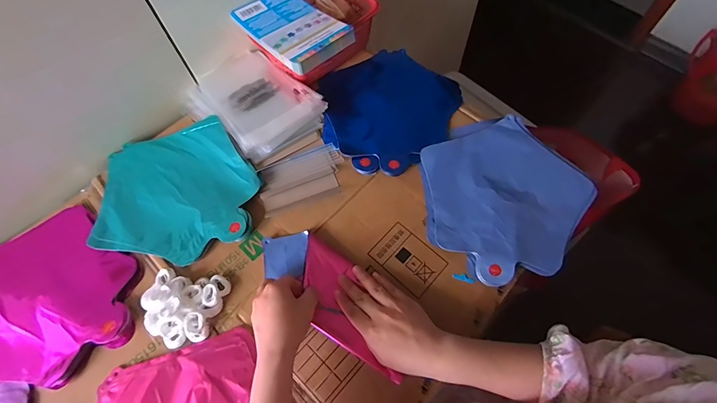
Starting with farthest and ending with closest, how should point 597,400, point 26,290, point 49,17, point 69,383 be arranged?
point 49,17, point 26,290, point 69,383, point 597,400

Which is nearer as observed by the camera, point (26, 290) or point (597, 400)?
point (597, 400)

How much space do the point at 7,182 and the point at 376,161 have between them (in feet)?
1.898

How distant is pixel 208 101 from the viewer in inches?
23.86

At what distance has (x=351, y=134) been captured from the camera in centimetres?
57.8

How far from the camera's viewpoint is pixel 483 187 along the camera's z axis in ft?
1.725

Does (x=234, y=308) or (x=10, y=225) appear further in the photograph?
(x=10, y=225)

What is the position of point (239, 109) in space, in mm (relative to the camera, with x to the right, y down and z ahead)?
(-199, -153, 587)

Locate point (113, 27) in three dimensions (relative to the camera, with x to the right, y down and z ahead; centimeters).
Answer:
(-40.2, -28.7, 57.9)

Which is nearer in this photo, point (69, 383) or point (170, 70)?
point (69, 383)

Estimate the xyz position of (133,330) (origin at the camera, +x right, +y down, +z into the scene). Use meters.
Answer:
(-0.293, 0.168, 0.459)

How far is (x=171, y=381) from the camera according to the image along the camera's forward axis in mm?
416

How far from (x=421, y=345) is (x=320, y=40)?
452 millimetres

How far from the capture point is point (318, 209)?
0.519m

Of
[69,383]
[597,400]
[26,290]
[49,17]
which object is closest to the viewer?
[597,400]

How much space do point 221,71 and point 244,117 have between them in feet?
0.440

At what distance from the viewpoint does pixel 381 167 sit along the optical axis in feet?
1.776

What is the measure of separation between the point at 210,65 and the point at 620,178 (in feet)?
2.865

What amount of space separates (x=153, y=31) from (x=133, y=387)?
1.791ft

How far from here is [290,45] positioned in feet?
1.788

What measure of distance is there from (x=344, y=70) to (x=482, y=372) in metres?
0.550

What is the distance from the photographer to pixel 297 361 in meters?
0.433

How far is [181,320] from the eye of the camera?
1.443 ft
